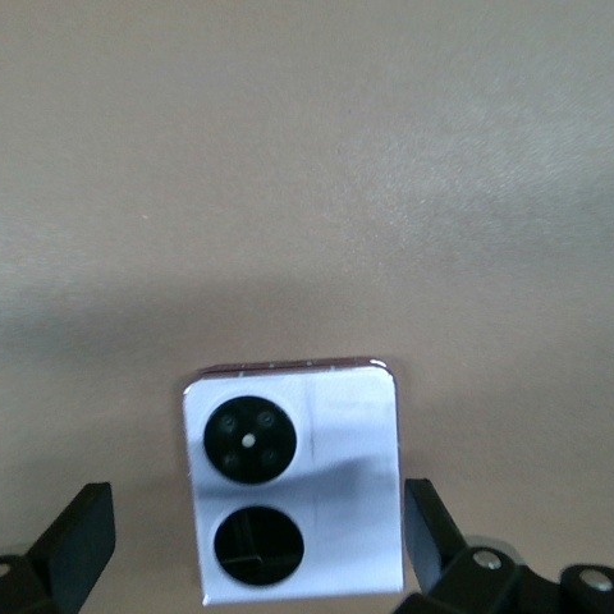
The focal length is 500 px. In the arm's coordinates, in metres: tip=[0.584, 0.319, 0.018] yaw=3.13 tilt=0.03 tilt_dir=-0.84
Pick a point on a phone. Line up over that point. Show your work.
Phone: pixel (294, 481)
Going straight down, the gripper lands at: (259, 488)
Gap right in the image: about 0.012 m
Gap up in the image: about 0.002 m
Image right, in the arm's axes = (cos(yaw), sin(yaw)) = (cos(3.13), sin(3.13)) = (-1.000, 0.012)
Image up, in the arm's axes = (-sin(yaw), cos(yaw)) = (-0.012, -1.000)
Move = gap right * image right + gap up * image up = 0.012 * (-1.000, 0.012) + 0.002 * (-0.012, -1.000) = (-0.012, -0.002) m
Goal = tip + move = (0.584, 0.319) + (-0.012, -0.002) = (0.572, 0.317) m
Length of the move = sqrt((-0.012)^2 + (-0.002)^2) = 0.012 m
Lined up before moving (within 0.02 m)? 0.012 < 0.02, so yes
